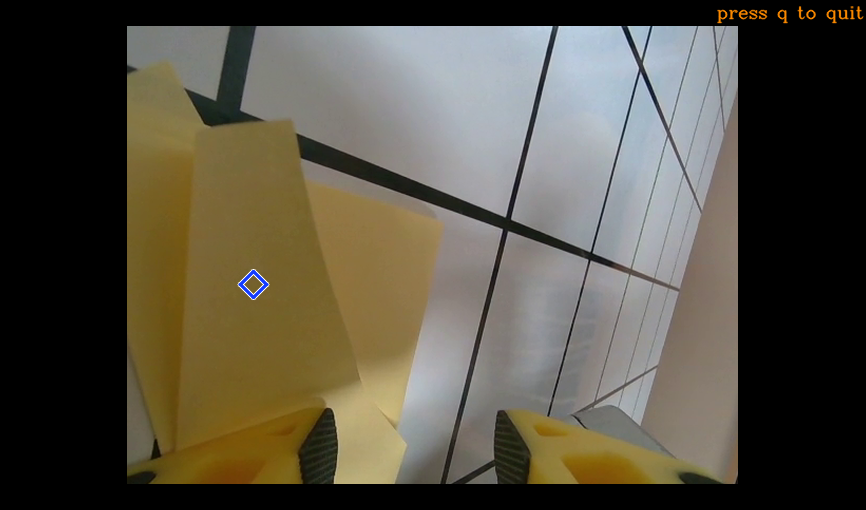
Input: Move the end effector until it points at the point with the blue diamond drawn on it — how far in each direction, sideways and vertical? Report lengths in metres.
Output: You'd go 0.029 m to the left and 0.038 m up.
